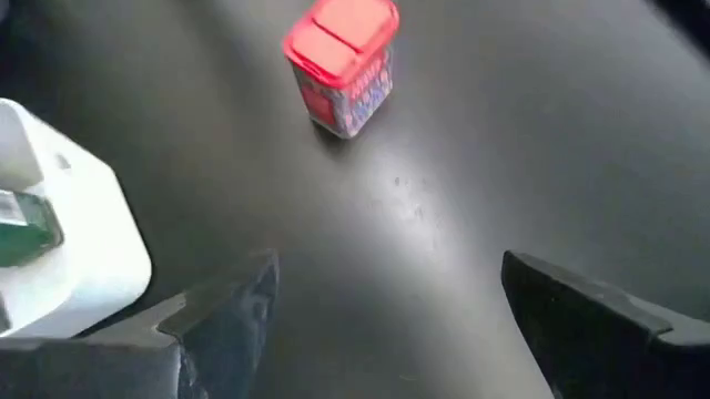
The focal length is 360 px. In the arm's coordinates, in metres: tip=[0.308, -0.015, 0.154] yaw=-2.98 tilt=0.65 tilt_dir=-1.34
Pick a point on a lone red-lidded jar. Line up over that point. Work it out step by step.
Lone red-lidded jar: pixel (344, 61)
Going straight down, the gripper lands at: (387, 290)
Gap right in the image ≈ -0.024 m
Gap up in the image ≈ 0.127 m
Image right, in the arm's axes = (cos(yaw), sin(yaw)) = (cos(-2.98), sin(-2.98)) = (-0.987, -0.161)
Image up, in the arm's axes = (-sin(yaw), cos(yaw)) = (0.161, -0.987)
Move = gap right × image right + gap up × image up = -0.024 × (-0.987, -0.161) + 0.127 × (0.161, -0.987) = (0.044, -0.121) m
Goal = tip + move = (0.308, -0.015) + (0.044, -0.121) = (0.352, -0.136) m
Length of the move = √(0.044² + (-0.121)²) = 0.129 m
Lined up before the move (within 0.02 m)? 0.129 ≥ 0.02, so no
